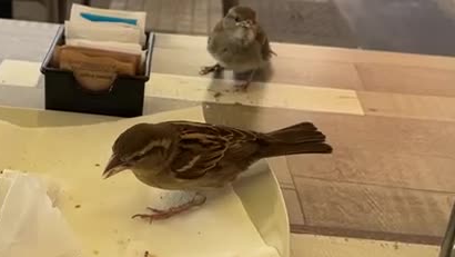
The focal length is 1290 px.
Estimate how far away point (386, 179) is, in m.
0.881
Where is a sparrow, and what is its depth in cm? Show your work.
Location: (201, 155)
Opposite edges: (105, 166), (330, 146)
Apparent size = √((330 − 105)² + (166 − 146)²) = 226 px
True size ≈ 14.5 cm
Distance from the camera = focal length × true size ÷ apparent size = 1290 × 14.5 ÷ 226 = 82.8 cm
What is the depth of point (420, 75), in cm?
103.8
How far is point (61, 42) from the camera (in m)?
0.921
